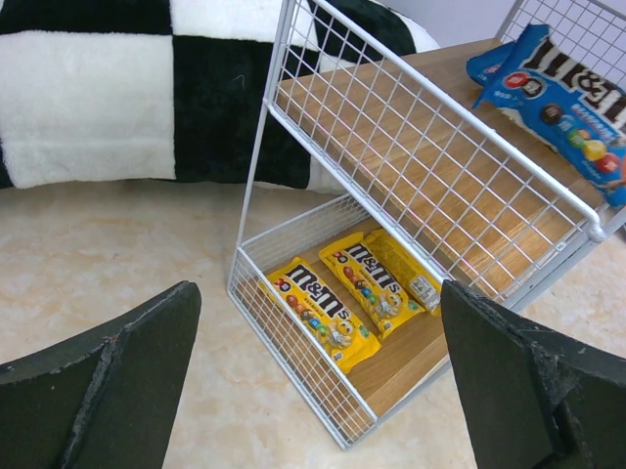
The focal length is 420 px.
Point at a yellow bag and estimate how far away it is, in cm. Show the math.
Position in the image: (348, 259)
Edge pixels: (338, 240), (402, 323)
Apparent size = sqrt((402 - 338)^2 + (323 - 240)^2) = 105 px
True size: about 12.2 cm
Distance from the camera = focal length * true size / apparent size = 420 * 12.2 / 105 = 48.8 cm
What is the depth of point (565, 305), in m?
0.580
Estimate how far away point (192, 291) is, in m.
0.142
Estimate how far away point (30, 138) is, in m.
0.382
